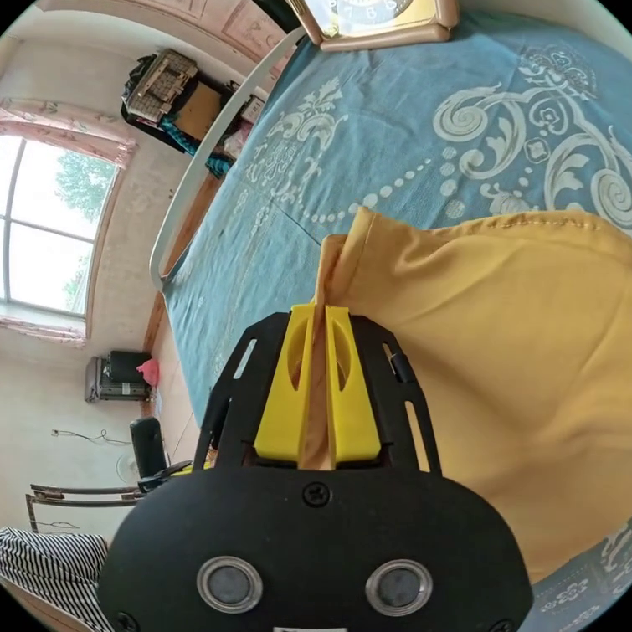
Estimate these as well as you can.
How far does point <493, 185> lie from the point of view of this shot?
about 15.0 centimetres
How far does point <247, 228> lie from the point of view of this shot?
about 41.1 centimetres
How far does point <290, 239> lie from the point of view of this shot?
about 31.8 centimetres
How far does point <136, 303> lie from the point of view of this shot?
about 272.2 centimetres
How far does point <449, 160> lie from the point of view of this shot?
about 17.9 centimetres
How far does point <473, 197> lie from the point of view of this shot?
about 16.4 centimetres
